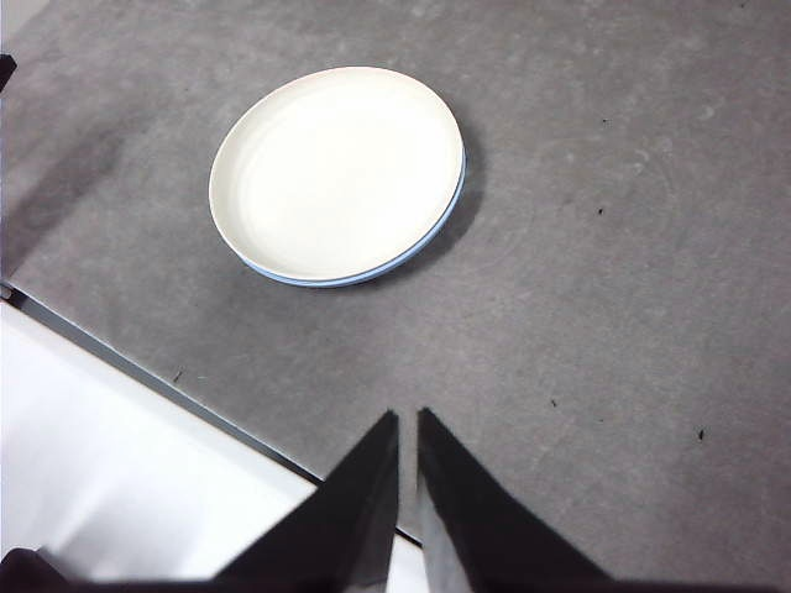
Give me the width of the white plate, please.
My estimate is 0.201 m.

